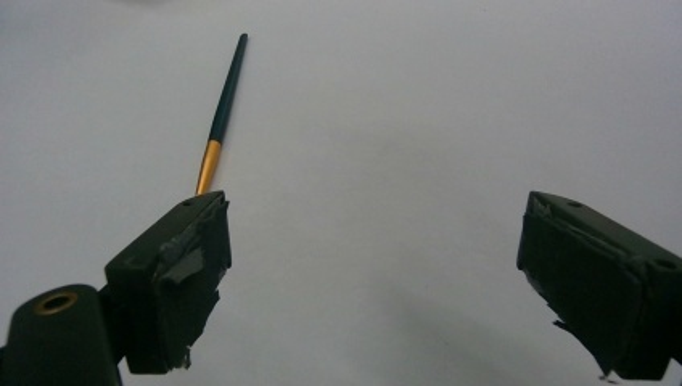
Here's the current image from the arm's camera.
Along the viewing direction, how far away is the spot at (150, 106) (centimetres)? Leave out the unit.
22.9
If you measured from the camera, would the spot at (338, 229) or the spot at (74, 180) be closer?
spot at (338, 229)
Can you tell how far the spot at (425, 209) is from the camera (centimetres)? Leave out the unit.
16.6
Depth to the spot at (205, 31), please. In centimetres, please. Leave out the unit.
27.3
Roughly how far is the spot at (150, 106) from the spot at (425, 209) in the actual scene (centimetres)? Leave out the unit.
18.9
